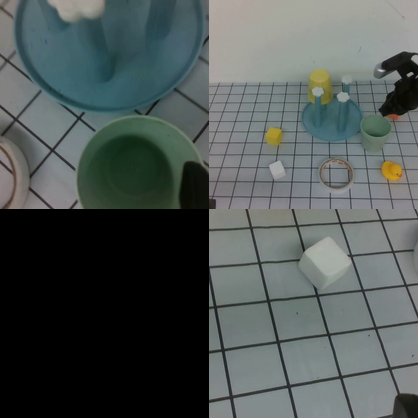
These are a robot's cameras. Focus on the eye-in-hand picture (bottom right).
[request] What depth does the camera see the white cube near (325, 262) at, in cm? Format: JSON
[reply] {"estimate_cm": 35}
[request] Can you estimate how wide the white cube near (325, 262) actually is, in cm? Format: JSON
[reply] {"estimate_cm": 4}
